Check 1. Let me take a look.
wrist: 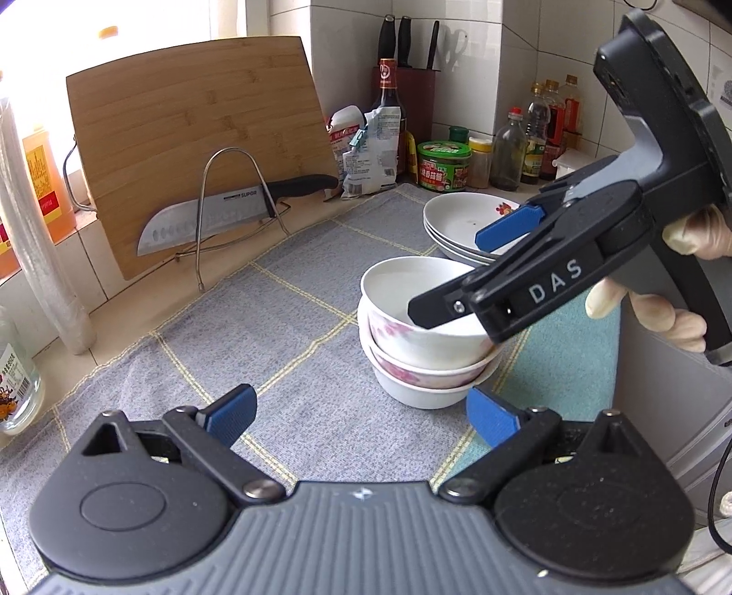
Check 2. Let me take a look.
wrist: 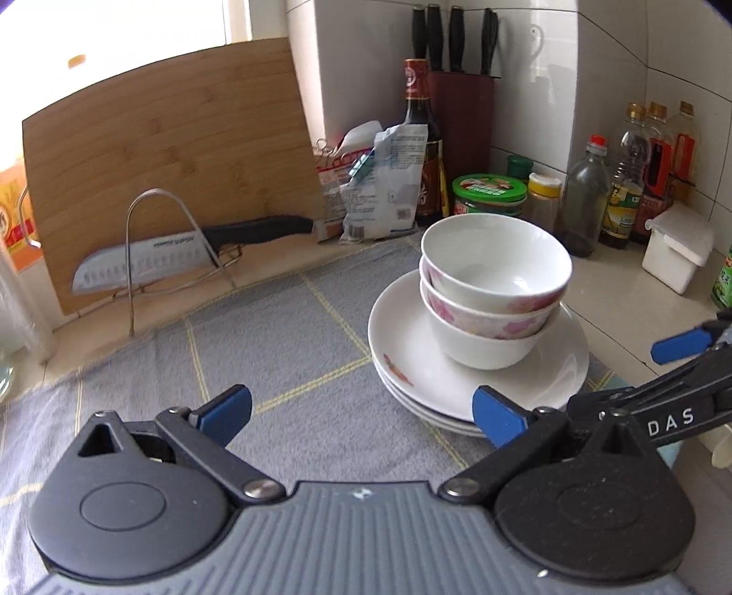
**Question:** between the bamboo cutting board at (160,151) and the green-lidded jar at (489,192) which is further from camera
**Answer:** The green-lidded jar.

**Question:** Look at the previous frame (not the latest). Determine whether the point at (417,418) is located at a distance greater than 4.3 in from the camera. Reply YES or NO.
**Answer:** YES.

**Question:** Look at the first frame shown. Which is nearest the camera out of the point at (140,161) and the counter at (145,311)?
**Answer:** The point at (140,161).

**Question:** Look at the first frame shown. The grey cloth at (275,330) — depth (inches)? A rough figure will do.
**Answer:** 13 in.

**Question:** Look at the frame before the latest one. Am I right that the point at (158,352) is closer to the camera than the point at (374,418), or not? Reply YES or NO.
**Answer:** NO.

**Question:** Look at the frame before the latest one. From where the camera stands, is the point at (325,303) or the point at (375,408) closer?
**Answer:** The point at (375,408).

